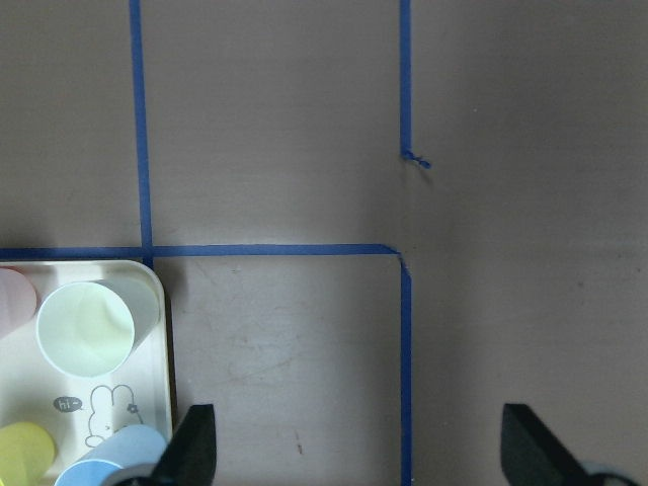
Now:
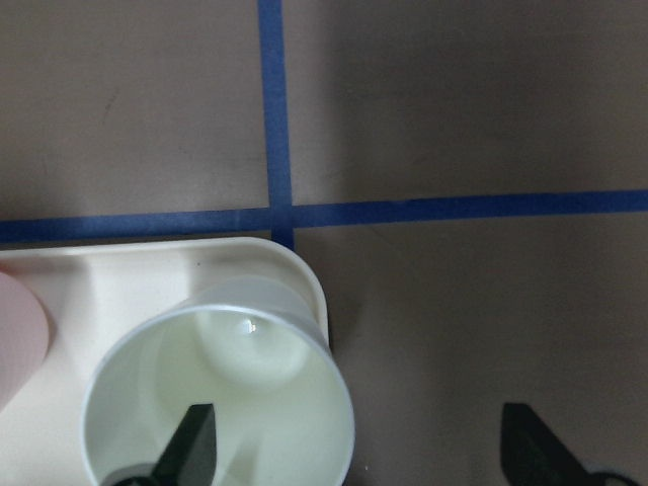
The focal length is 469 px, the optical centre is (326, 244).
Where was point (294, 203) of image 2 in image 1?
[153, 244]
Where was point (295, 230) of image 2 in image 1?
[153, 258]
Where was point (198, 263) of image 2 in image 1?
[107, 271]
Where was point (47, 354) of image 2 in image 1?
[35, 312]
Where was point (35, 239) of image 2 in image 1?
[35, 257]
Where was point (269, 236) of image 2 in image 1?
[141, 260]
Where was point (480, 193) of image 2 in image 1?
[241, 244]
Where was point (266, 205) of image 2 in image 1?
[140, 245]
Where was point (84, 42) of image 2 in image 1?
[62, 170]
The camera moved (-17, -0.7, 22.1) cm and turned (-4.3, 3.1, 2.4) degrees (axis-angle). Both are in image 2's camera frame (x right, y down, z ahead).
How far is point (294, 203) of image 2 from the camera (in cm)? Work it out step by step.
In image 1: (153, 244)
Lens distortion: small
Without the rotation = (153, 244) rotated by (4.3, -3.1, -2.4) degrees = (123, 216)
Parallax in x = 123 - 294 = -171 px
Pixels from centre = 123 - 326 = -203 px
Depth = (focal length × move right - pixels from centre × move ahead) / parallax = (469 × (-17) - (-203) × 22.1) / (-171) = (-7973 - (-4486.3)) / (-171) = -3486.7 / (-171) = 20.4 cm
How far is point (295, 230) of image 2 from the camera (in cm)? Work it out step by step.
In image 1: (153, 258)
Lens distortion: small
Without the rotation = (153, 258) rotated by (4.3, -3.1, -2.4) degrees = (124, 231)
Parallax in x = 124 - 295 = -171 px
Pixels from centre = 124 - 326 = -202 px
Depth = (focal length × move right - pixels from centre × move ahead) / parallax = (469 × (-17) - (-202) × 22.1) / (-171) = (-7973 - (-4464.2)) / (-171) = -3508.8 / (-171) = 20.5 cm
